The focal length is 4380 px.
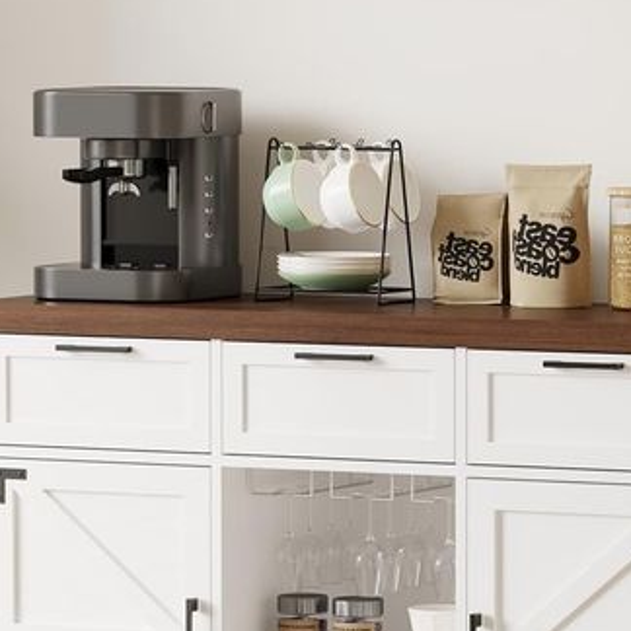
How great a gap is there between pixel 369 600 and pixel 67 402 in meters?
0.62

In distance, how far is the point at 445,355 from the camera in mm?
7183

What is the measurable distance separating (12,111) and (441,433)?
142cm

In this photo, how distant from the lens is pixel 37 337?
24.8 ft

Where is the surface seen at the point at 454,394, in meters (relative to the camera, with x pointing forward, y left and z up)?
(7.18, -0.23, -0.13)

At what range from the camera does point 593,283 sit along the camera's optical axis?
764cm

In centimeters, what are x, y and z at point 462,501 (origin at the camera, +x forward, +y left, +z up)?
(720, -24, -31)

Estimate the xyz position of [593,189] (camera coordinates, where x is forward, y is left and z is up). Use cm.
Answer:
(767, -49, 22)

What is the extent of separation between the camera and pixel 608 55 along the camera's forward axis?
7651 mm

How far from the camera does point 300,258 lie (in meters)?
7.68

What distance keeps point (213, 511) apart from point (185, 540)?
0.26 feet

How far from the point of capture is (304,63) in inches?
313

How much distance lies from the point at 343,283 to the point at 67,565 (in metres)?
0.69

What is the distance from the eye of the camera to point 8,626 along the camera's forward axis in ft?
25.1

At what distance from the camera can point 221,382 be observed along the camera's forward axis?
7393mm

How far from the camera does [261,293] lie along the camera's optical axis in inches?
310

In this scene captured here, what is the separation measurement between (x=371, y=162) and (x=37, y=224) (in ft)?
2.65

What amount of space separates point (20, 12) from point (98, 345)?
3.16 feet
